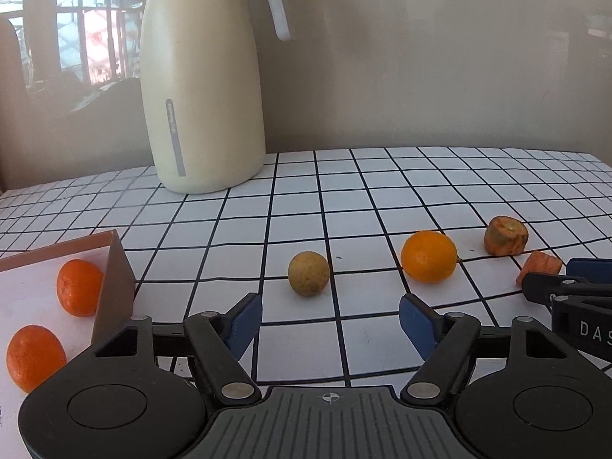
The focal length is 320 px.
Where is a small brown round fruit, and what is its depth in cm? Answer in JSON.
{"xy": [309, 272], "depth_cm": 18.3}
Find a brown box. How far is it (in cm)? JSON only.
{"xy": [113, 277], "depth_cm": 15.3}
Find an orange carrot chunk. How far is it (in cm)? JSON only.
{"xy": [539, 266], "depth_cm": 17.5}
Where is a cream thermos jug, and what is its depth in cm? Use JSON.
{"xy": [202, 74], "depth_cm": 25.1}
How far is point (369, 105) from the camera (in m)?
0.414
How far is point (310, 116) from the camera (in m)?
0.415
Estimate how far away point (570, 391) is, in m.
0.049
